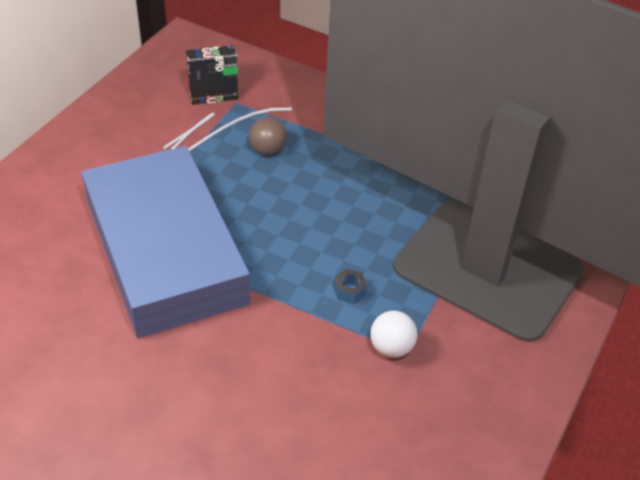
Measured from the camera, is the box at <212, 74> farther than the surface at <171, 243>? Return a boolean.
True
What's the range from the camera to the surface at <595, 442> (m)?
Close to 2.17 m.
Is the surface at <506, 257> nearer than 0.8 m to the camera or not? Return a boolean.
False
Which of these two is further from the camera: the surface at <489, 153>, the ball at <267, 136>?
The ball at <267, 136> is further.
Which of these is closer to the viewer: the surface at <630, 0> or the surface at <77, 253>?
Should be the surface at <77, 253>.
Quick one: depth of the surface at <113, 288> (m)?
The camera is 1.21 m from the surface at <113, 288>.
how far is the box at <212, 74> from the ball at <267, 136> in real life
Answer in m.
Best guess: 0.16 m.
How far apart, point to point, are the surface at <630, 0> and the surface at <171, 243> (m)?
Around 2.79 m, point to point.
